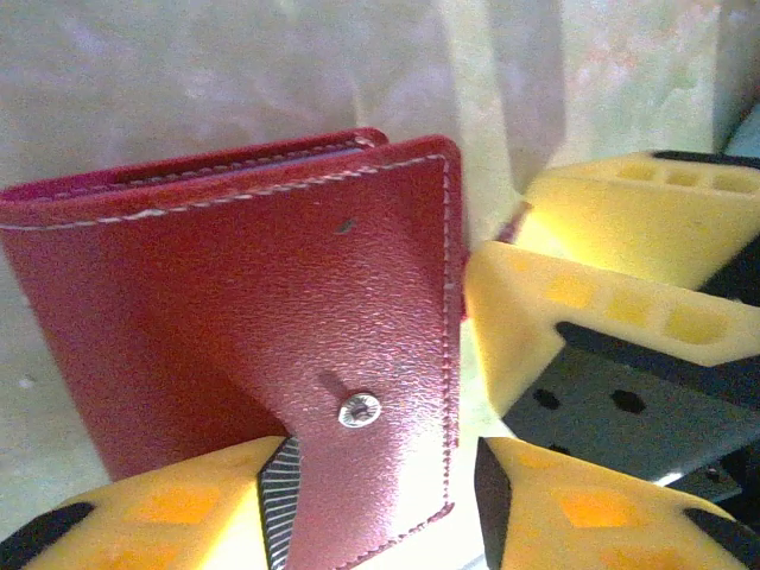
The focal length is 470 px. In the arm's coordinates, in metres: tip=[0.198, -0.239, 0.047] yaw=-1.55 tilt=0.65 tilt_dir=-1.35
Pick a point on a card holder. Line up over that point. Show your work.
Card holder: pixel (238, 309)
Where the gripper would land: (370, 417)
Error right in the picture ~ -0.024 m
Error up in the picture ~ 0.031 m
Picture right, in the arm's axes = (cos(yaw), sin(yaw)) = (cos(-1.55), sin(-1.55)) = (0.021, -1.000)
Picture up, in the arm's axes = (-sin(yaw), cos(yaw)) = (1.000, 0.021)
Move = error right * picture right + error up * picture up = -0.024 * (0.021, -1.000) + 0.031 * (1.000, 0.021) = (0.030, 0.025) m
New position = tip + move = (0.198, -0.239) + (0.030, 0.025) = (0.228, -0.214) m
Distance to move = sqrt(0.030**2 + 0.025**2) = 0.039 m
Already lined up (within 0.02 m)? 0.039 >= 0.02, so no
